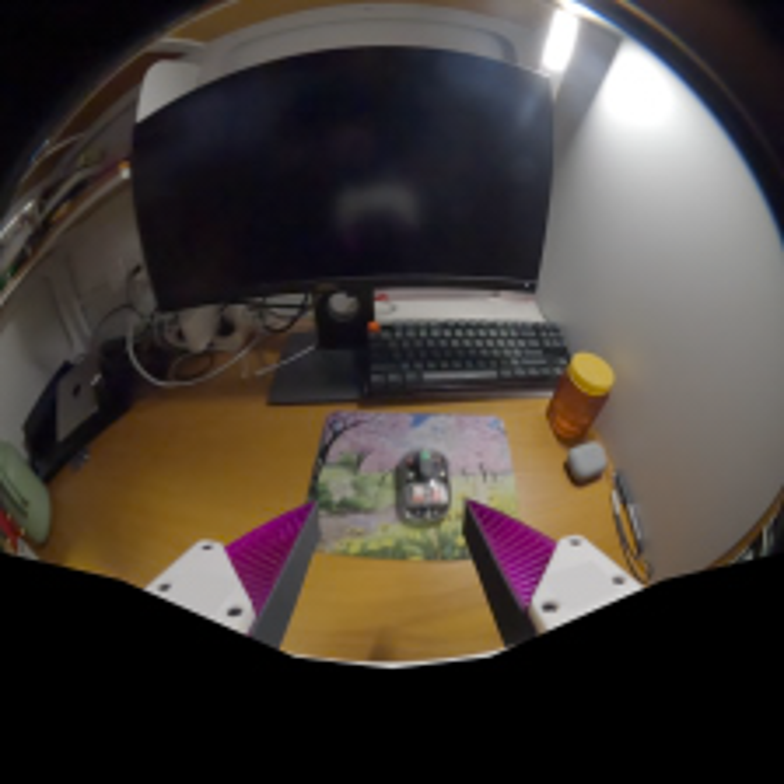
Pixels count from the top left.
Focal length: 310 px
Can you estimate how wide the mouse actually is?
a) 0.125 m
b) 0.061 m
c) 0.254 m
d) 0.030 m
b) 0.061 m
